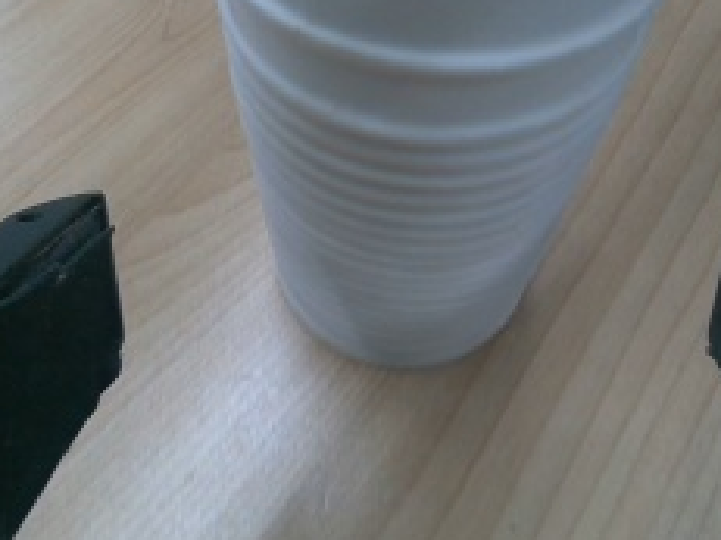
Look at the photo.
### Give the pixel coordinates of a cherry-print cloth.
cherry-print cloth not visible

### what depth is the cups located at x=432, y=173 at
approximately 10.3 centimetres

